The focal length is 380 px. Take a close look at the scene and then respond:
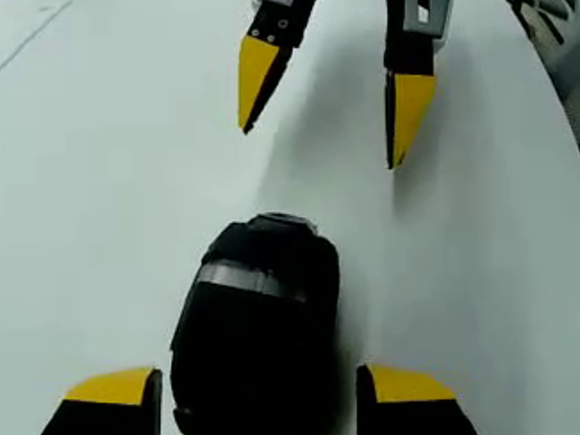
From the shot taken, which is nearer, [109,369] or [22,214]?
[109,369]

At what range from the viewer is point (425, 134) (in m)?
0.263

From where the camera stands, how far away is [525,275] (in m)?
0.207

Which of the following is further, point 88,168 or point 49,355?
point 88,168

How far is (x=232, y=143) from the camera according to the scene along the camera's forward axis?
0.832 ft

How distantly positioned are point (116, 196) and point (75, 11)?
1.108 feet

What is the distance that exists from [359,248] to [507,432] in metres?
0.143

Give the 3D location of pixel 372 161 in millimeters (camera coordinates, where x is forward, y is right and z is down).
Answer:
(249, 56, -37)

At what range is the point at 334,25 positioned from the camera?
13.42 inches

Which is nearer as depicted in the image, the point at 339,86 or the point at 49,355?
the point at 49,355

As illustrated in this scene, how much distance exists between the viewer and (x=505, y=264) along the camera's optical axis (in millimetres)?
211

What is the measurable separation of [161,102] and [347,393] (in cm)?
24.4

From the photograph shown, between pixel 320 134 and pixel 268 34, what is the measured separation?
94 mm

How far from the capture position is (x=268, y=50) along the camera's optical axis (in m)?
0.181

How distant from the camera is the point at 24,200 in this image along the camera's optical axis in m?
0.225

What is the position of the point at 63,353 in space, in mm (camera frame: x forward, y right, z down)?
(174, -125, 79)

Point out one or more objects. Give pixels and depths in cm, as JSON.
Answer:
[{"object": "tape measure", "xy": [256, 332], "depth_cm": 9.6}]

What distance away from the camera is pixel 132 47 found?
12.64 inches
